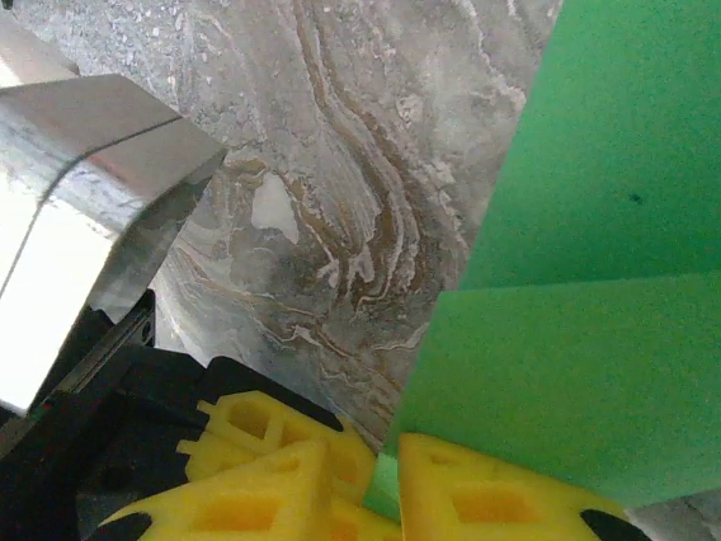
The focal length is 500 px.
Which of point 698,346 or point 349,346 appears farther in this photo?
point 349,346

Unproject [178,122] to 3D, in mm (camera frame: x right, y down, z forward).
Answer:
(-34, -27, 91)

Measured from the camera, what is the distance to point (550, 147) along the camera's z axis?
80mm

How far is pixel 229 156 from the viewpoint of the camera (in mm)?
152

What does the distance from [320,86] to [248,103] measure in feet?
0.098

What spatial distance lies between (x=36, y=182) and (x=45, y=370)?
0.100 feet

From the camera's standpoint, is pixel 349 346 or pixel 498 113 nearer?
pixel 498 113

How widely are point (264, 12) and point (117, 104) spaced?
68mm

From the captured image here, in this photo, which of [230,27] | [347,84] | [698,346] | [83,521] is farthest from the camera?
[230,27]

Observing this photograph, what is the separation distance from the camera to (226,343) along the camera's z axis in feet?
0.567

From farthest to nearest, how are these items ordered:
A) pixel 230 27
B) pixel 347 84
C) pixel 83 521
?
pixel 230 27 > pixel 347 84 > pixel 83 521

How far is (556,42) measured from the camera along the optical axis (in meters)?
0.077

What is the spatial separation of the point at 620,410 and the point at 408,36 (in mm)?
80

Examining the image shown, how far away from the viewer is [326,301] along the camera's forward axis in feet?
0.438

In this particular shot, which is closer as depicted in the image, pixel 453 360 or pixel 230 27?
pixel 453 360

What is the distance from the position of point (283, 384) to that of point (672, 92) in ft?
0.407

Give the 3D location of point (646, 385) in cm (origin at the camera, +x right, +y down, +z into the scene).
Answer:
(3.9, 1.6, 6.6)

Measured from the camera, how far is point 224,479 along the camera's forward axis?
0.240 ft

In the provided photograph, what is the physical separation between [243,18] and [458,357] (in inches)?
4.49

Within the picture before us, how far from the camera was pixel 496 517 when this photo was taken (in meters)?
0.071

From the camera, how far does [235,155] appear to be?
5.90 inches

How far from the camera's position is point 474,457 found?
0.078 metres

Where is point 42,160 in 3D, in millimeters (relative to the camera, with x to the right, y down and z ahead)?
(-40, -14, 61)
